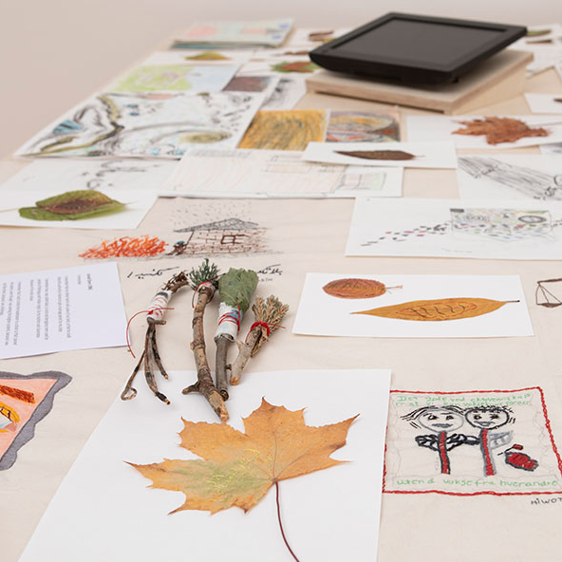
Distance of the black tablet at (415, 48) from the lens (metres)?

1.299 metres.

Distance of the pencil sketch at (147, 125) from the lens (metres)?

1.176 metres.

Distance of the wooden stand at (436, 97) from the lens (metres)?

1.231 metres.

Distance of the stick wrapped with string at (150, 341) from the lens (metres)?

0.735 metres.

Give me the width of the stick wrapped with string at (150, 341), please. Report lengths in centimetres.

2.8 centimetres.

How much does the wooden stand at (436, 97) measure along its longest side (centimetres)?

30.4 centimetres.

